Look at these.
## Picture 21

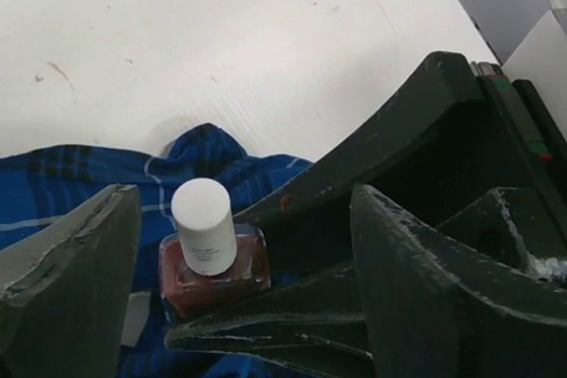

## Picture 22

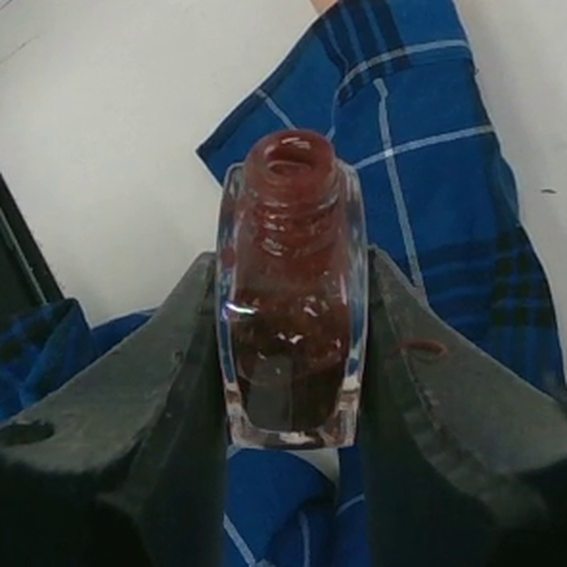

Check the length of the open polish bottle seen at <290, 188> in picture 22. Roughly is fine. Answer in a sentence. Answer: Measured along its longest side, the open polish bottle seen at <290, 188> in picture 22 is about 48 mm.
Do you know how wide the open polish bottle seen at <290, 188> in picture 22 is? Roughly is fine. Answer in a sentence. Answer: To fit around the open polish bottle seen at <290, 188> in picture 22, the fingers should spread 20 mm.
